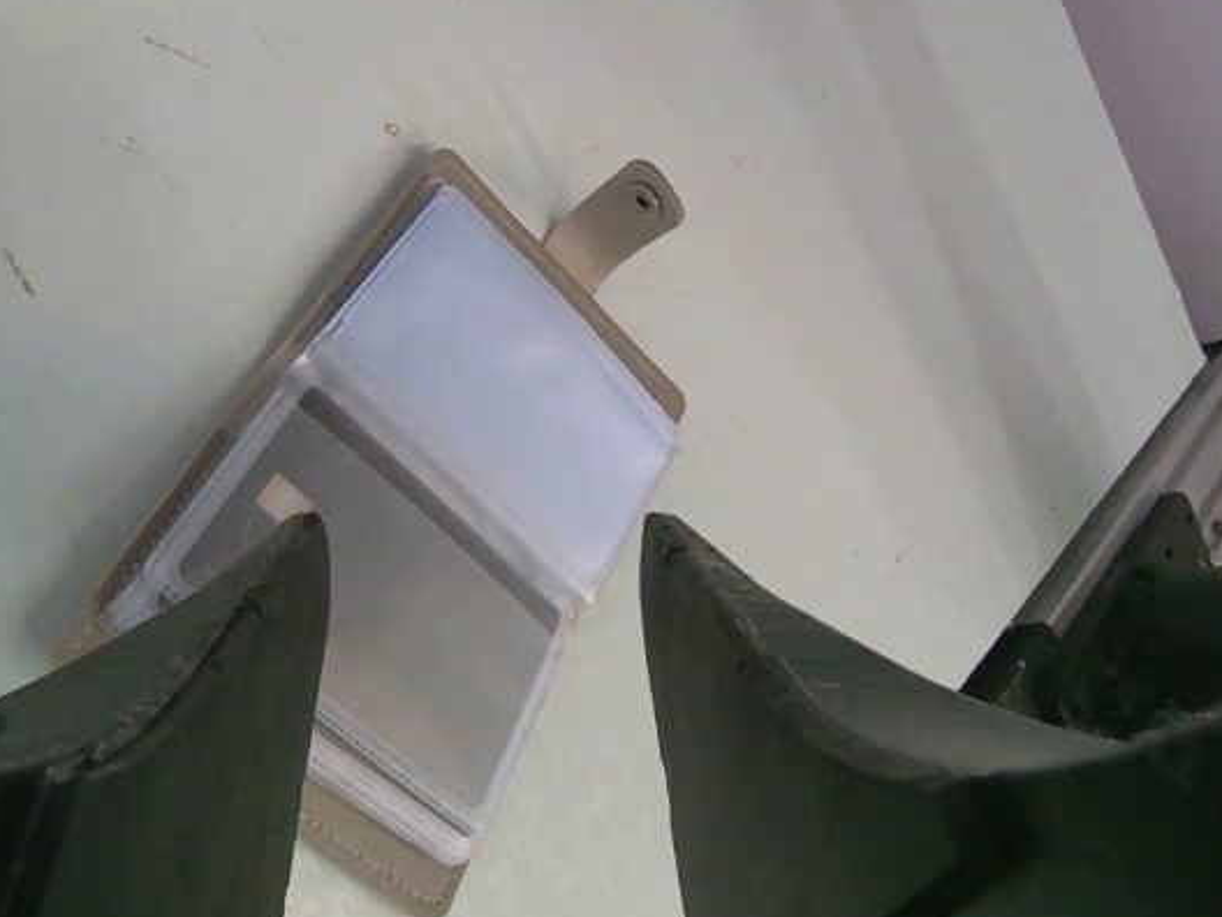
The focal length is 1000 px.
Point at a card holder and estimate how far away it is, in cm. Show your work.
Location: (457, 413)
Endpoints: (270, 358), (597, 584)
Size in pixels = sqrt((597 - 270)^2 + (584 - 358)^2) = 397 px
Actual size: about 10.0 cm
Distance from the camera = focal length * actual size / size in pixels = 1000 * 10.0 / 397 = 25.2 cm
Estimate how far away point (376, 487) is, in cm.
22.4
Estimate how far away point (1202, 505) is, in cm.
54.2
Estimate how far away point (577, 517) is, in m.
0.26
